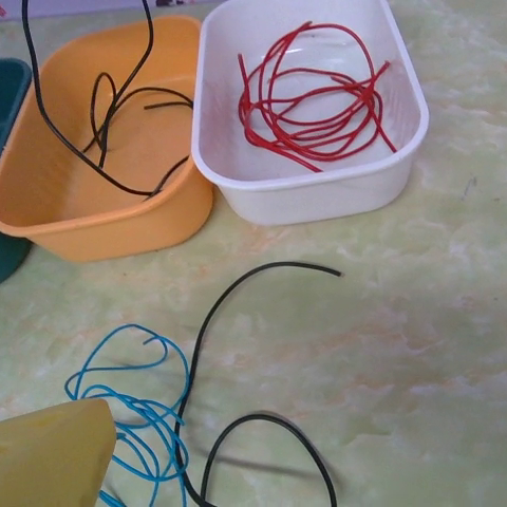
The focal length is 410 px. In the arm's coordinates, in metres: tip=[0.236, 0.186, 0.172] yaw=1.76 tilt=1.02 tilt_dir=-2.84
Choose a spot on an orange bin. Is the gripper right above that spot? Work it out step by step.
Orange bin: pixel (47, 198)
Spot straight below the gripper: (368, 475)
Gap right in the picture ≈ -0.253 m
Gap up in the picture ≈ 0.214 m
Picture right, in the arm's axes = (cos(yaw), sin(yaw)) = (cos(1.76), sin(1.76)) = (-0.188, 0.982)
Picture up, in the arm's axes = (-sin(yaw), cos(yaw)) = (-0.982, -0.188)
Move = gap right × picture right + gap up × picture up = -0.253 × (-0.188, 0.982) + 0.214 × (-0.982, -0.188) = (-0.163, -0.289) m
Target = tip + move = (0.236, 0.186) + (-0.163, -0.289) = (0.073, -0.103) m
Distance to move = √((-0.163)² + (-0.289)²) = 0.332 m
Lined up (within 0.02 m)? 0.332 ≥ 0.02, so no
